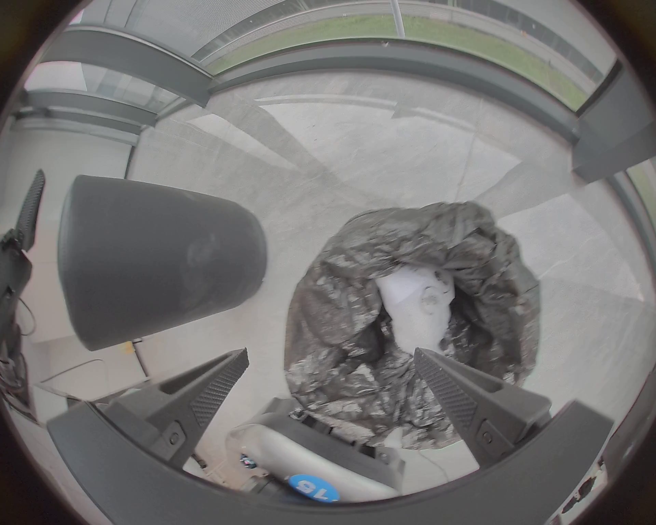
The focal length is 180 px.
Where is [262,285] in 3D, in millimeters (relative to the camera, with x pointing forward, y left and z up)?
(480, 184, -64)

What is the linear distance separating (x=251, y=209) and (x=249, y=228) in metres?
0.12

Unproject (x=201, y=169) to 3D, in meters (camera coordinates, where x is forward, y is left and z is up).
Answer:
(0.600, 0.538, 0.397)

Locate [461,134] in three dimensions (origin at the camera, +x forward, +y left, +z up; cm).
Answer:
(27.2, -28.9, 27.8)

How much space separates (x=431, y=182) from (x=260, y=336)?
599mm

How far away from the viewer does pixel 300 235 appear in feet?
1.44

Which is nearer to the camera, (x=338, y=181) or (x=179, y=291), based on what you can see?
(x=179, y=291)

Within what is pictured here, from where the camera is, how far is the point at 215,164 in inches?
22.71

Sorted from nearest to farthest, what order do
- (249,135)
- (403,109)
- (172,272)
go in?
(172,272)
(403,109)
(249,135)

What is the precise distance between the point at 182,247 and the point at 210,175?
20.29 inches

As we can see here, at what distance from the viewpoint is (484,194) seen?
0.883 ft

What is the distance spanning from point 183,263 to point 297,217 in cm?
27.8

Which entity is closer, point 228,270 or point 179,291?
point 179,291

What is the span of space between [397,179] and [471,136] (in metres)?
0.20

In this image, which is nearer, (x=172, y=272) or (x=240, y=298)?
(x=172, y=272)

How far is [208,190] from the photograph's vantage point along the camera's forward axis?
1.946 ft

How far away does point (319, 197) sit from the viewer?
41.3 centimetres

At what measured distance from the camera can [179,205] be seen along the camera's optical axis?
10.23 inches

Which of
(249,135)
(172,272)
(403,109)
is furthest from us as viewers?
(249,135)

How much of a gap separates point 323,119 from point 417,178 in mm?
294

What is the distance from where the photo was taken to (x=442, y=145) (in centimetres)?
29.4

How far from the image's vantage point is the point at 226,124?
0.55 metres

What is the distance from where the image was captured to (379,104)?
335mm
